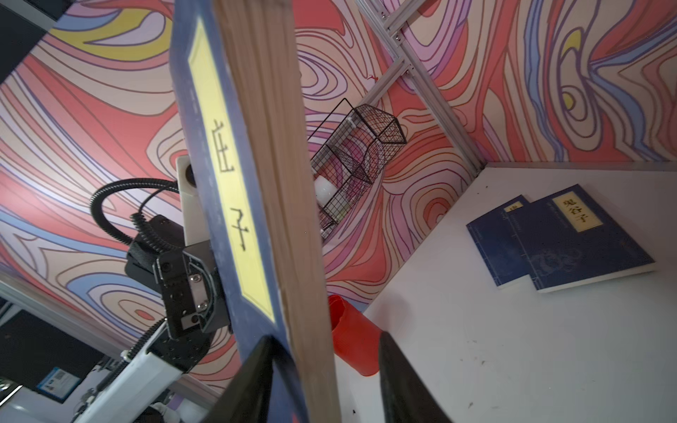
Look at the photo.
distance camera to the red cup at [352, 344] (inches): 20
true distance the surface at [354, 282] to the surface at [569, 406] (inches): 19
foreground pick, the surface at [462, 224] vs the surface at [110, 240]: surface at [110, 240]
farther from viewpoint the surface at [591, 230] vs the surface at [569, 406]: surface at [591, 230]
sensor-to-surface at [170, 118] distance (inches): 20
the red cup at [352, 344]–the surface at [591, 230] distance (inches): 18
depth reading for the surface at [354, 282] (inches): 29
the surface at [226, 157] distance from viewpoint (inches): 3
